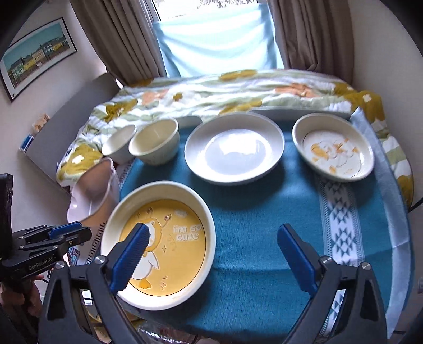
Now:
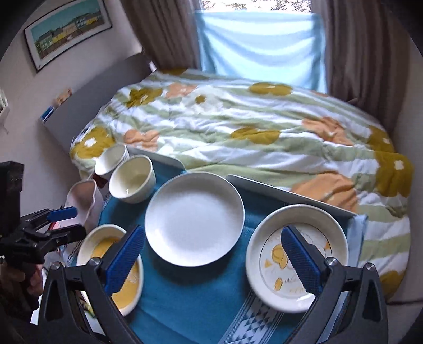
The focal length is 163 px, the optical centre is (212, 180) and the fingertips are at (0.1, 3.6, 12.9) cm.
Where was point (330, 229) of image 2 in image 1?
[341, 126]
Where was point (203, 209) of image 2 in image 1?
[240, 141]
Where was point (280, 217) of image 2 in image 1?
[304, 124]
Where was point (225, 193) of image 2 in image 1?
[254, 124]
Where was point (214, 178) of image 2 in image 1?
[240, 116]
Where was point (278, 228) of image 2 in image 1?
[306, 134]
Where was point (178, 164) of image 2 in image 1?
[196, 121]
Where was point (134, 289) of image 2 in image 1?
[200, 246]
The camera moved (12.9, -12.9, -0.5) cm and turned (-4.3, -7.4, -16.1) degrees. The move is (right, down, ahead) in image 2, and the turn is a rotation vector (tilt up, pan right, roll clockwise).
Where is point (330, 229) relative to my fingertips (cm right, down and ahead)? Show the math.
In image 1: (341, 126)
Lens distortion: too large to triangulate
Depth by eye ≈ 21.1 cm
Right of the camera ≈ 19.8 cm
Down from the camera ≈ 8.2 cm
Offset = (right, down, depth) - fingertips = (19.8, 8.2, 21.1) - (0.1, 3.6, 12.9) = (19.7, 4.6, 8.2) cm
Is that point where the fingertips would close? no
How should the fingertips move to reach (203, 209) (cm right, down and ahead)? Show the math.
In image 1: (240, 141)
Lens distortion: small
Without the rotation = (240, 141) rotated by (4.3, 7.4, 16.1) degrees = (275, 139)
Shift in x = 275 - 203 = 72 px
Pixels from centre = 275 - 212 = 63 px
Depth = (focal length · move right - pixels from centre · move ahead) / shift = (163 · 12.9 - 63 · (-0.5)) / 72 = (2102.7 - (-31.5)) / 72 = 2134.2 / 72 = 29.6 cm
Right of the camera ≈ -1.5 cm
Down from the camera ≈ 5.4 cm
Offset = (right, down, depth) - fingertips = (-1.5, 5.4, 29.6) - (0.1, 3.6, 12.9) = (-1.6, 1.8, 16.7) cm
Is that point where the fingertips would close? no
